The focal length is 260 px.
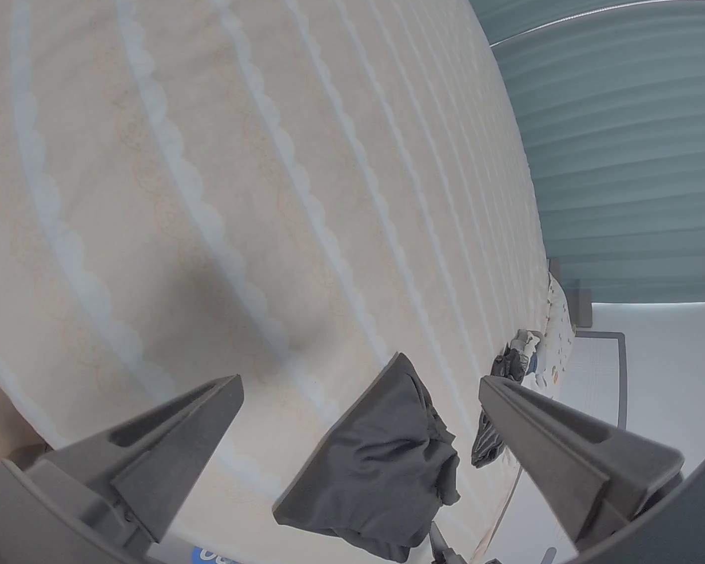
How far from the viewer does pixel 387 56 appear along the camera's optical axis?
0.837 ft

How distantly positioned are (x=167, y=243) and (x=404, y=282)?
220 mm

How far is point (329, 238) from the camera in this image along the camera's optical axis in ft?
0.675

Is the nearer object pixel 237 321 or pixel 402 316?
pixel 237 321

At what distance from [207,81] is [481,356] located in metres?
0.543

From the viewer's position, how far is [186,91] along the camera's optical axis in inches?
4.74

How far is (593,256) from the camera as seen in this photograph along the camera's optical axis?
1231 mm

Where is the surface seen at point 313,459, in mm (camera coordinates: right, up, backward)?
(-33, -149, -194)

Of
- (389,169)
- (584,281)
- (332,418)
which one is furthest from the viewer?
(584,281)

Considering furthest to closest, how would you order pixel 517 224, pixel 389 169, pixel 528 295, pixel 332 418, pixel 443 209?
pixel 528 295
pixel 517 224
pixel 443 209
pixel 389 169
pixel 332 418

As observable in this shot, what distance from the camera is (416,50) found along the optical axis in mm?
305

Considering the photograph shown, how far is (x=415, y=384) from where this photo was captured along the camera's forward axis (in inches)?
10.65

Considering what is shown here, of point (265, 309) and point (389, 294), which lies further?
point (389, 294)

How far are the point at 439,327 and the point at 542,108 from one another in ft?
4.697

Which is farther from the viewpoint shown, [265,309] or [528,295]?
[528,295]

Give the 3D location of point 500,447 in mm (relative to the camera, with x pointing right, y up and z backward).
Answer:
(308, -359, -453)

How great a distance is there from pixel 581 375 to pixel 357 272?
150.7 centimetres

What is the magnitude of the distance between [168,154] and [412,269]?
0.249 meters

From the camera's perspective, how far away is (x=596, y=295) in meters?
1.358

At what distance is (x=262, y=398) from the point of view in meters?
0.167

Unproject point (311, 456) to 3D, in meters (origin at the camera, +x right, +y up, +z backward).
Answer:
(-0.035, -0.146, -0.194)

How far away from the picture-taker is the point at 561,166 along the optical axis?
3.528 feet

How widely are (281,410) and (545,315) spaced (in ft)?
4.033
